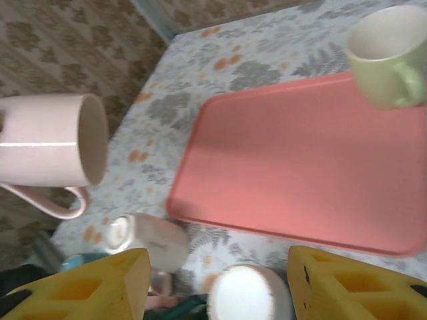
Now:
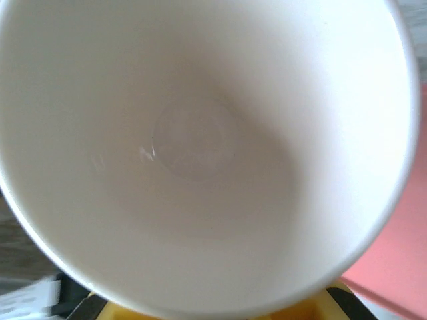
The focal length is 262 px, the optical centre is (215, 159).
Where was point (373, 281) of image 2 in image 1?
[257, 221]
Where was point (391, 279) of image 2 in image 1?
[267, 215]
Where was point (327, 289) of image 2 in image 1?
on the gripper
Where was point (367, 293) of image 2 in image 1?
[254, 231]
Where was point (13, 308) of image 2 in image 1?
out of view
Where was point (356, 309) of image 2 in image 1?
on the gripper
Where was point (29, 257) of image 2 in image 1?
out of view
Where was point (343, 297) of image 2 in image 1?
on the gripper
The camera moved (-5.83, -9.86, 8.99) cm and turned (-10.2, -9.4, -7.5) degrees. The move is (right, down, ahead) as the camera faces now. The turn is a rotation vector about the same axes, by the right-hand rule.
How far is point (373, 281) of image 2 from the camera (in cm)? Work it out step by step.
In image 1: (257, 221)
Lens distortion: small
Corrected for the turn = (257, 221) rotated by (10.2, 9.4, 7.5) degrees = (295, 182)
Parallax in y = 182 - 281 = -99 px
Pixels from centre = 182 - 159 = 23 px
Depth = (focal length * move down - pixels from centre * move ahead) / parallax = (262 * (-9.86) - 23 * 8.99) / (-99) = (-2583.32 - 206.77) / (-99) = -2790.09 / (-99) = 28.2 cm
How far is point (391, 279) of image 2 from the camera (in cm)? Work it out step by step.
In image 1: (267, 215)
Lens distortion: small
Corrected for the turn = (267, 215) rotated by (10.2, 9.4, 7.5) degrees = (307, 178)
Parallax in y = 178 - 279 = -101 px
Pixels from centre = 178 - 159 = 19 px
Depth = (focal length * move down - pixels from centre * move ahead) / parallax = (262 * (-9.86) - 19 * 8.99) / (-101) = (-2583.32 - 170.81) / (-101) = -2754.13 / (-101) = 27.3 cm
